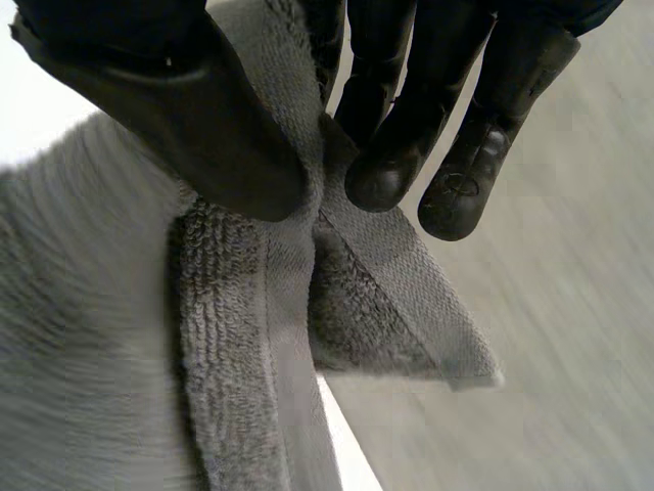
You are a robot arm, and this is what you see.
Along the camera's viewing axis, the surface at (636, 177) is 48.8 centimeters out.
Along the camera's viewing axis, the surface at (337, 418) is 57.6 centimeters out.
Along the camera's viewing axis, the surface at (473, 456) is 55.3 centimeters out.
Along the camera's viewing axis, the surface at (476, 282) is 54.2 centimeters out.
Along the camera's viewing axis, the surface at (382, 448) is 58.7 centimeters out.
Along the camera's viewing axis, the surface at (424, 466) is 57.2 centimeters out.
